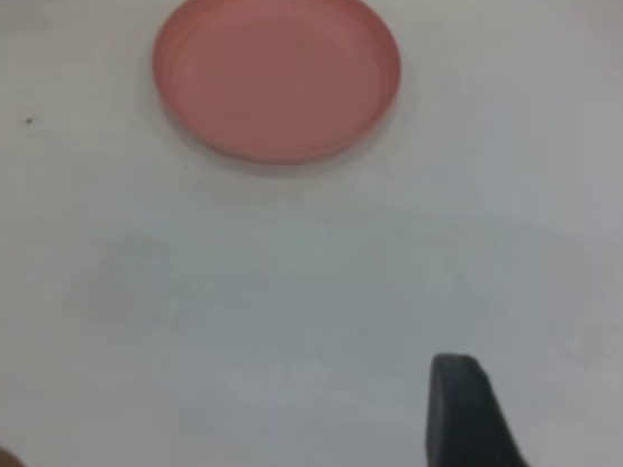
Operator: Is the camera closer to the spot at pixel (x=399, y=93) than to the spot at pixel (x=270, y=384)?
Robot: no
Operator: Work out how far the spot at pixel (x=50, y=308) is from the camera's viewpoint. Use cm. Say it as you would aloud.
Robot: forty-six centimetres
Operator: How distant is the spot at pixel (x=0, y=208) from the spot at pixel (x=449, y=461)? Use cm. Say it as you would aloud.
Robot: forty-eight centimetres
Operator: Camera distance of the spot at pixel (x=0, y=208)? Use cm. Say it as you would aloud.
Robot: fifty centimetres
